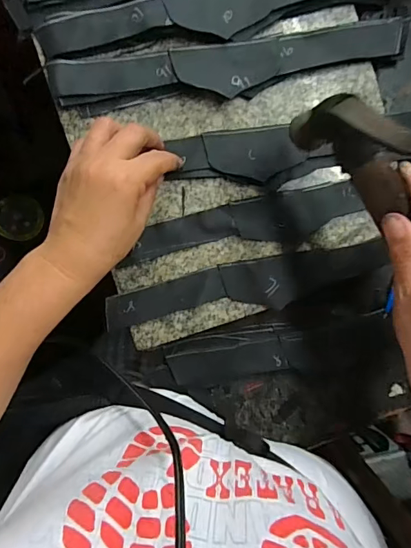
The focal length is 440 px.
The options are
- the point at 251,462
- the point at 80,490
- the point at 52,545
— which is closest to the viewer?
the point at 52,545

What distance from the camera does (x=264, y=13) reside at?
1.221 ft

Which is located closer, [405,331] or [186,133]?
[405,331]

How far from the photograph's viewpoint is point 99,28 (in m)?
0.360

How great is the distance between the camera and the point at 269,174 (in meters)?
0.384

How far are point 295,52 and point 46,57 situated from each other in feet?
0.693

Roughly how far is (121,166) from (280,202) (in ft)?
0.481

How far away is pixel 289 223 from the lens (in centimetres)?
39.2

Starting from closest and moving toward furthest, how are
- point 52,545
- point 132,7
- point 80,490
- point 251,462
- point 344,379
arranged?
point 52,545
point 80,490
point 251,462
point 132,7
point 344,379

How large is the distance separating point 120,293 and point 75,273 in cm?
7.9

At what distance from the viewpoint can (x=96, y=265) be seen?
318 millimetres

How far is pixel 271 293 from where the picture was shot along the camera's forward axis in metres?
0.395

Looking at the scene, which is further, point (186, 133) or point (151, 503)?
point (186, 133)

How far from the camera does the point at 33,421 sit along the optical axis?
37.0cm

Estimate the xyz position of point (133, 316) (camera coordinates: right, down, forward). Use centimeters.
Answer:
(-6.4, 3.7, 38.7)

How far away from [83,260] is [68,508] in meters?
0.155

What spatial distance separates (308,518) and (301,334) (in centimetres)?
17.3

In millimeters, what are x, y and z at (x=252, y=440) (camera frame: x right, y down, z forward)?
(36, 129, 354)

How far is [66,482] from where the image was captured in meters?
0.266

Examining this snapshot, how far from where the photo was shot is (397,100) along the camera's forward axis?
42.5 cm

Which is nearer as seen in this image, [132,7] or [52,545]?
[52,545]

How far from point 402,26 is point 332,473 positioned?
1.258 ft

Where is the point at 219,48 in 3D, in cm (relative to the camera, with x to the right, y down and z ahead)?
(1.1, -19.0, 37.0)
